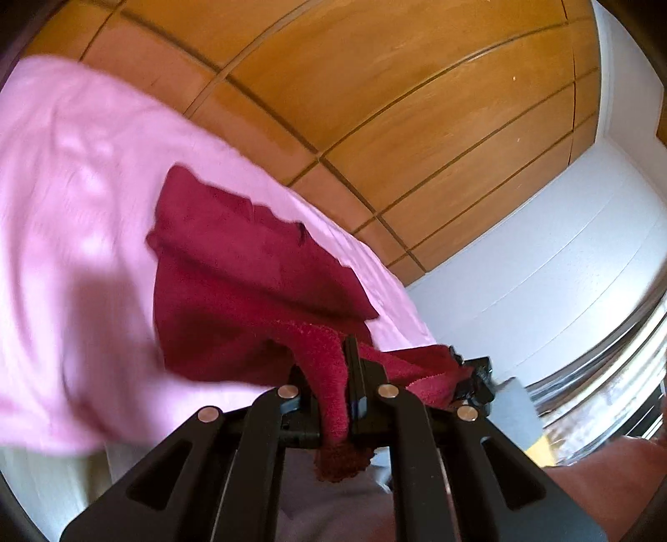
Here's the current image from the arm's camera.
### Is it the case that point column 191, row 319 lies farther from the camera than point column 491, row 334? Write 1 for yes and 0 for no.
0

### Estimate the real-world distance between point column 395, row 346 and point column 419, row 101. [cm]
74.4 cm

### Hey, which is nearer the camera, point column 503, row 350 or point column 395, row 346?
point column 395, row 346

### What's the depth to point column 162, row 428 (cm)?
14.2 cm

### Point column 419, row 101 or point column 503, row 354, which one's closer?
point column 419, row 101

